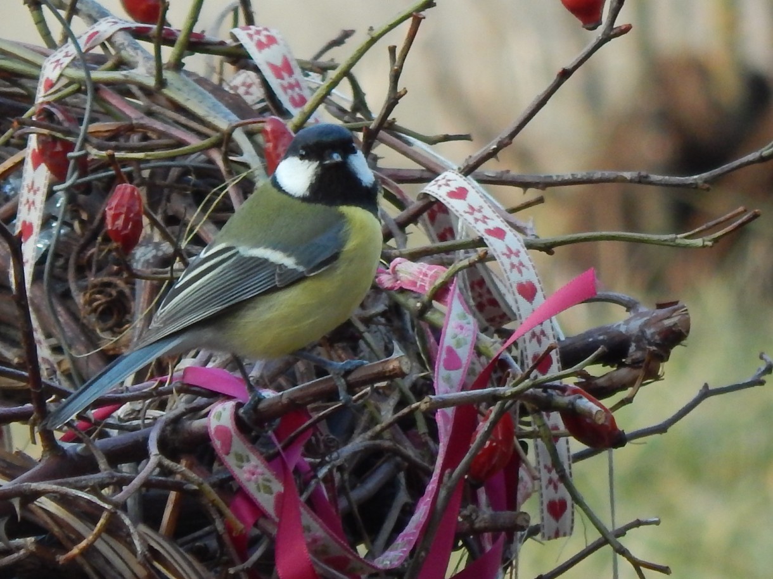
(1) Give me the depth of point x=662, y=335.
Solution: 0.435 meters
(2) how far away is the ribbon with red hearts at x=524, y=306 from the camera in this shot
Solution: 0.417 meters
(3) Let me know the depth of the bird perched on branch.
Solution: 0.510 meters
(4) Tell me the distance between the camera and point x=327, y=214.
Solution: 0.530 meters
(5) Find the depth of point x=393, y=327.
Solution: 0.459 meters
(6) At what distance from the camera does point x=578, y=4 appear?
Solution: 0.444 meters
(7) Based on this photo, what's the distance between point x=327, y=214 and the bird perched on branch at x=270, y=266?
Solution: 0.033 meters
(8) how far apart point x=662, y=335 and the ribbon with red hearts at x=524, y=306
Solution: 0.046 meters
